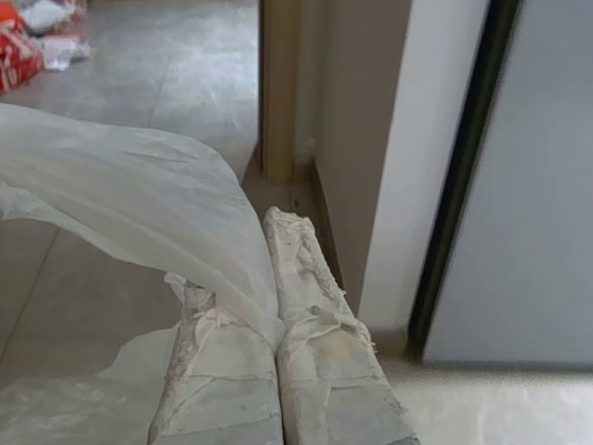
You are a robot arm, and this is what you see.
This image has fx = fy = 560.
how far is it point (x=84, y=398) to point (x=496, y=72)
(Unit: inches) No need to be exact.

33 inches.

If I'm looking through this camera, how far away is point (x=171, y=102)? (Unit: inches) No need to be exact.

80 inches.

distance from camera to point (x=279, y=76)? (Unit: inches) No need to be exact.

57 inches.

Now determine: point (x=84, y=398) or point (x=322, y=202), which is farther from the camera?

Point (x=322, y=202).

